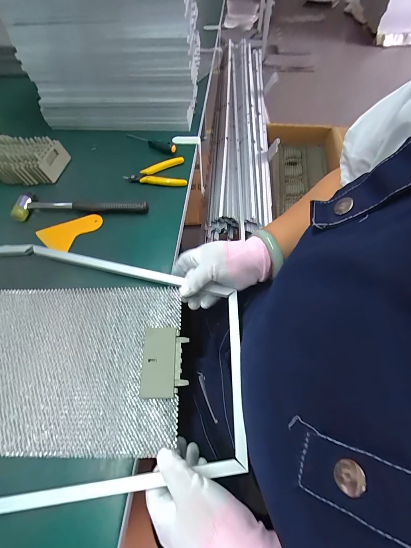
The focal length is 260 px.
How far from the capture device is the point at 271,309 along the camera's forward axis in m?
0.222

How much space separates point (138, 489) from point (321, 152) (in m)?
1.072

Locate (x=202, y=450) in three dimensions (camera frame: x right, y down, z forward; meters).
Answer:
(-0.004, 0.215, 0.310)

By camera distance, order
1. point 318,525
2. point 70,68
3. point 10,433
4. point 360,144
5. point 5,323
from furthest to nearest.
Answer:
1. point 70,68
2. point 5,323
3. point 10,433
4. point 360,144
5. point 318,525

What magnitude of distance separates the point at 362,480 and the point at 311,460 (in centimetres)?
2.3

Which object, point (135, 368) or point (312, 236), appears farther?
point (135, 368)

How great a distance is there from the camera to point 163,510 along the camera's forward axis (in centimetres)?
23.5

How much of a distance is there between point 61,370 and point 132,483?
154 mm

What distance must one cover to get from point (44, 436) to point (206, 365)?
21.9 centimetres

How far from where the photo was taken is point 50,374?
31.6 centimetres

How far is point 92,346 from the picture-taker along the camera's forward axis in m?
0.334

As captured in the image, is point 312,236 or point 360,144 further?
point 360,144

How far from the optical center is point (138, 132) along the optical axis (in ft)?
1.943

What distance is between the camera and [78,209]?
0.465m

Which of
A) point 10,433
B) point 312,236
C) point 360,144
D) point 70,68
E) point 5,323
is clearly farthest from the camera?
point 70,68

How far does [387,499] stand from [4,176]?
67.0cm

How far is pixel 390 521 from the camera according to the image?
10.7 centimetres

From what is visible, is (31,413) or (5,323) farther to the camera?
(5,323)

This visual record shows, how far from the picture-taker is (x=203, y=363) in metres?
0.398

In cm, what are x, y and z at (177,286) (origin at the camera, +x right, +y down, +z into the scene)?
(-4.0, 1.8, 36.9)

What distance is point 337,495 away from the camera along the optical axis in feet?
0.401

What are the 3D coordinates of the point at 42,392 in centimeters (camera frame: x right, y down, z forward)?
(-19.9, 14.5, 30.5)
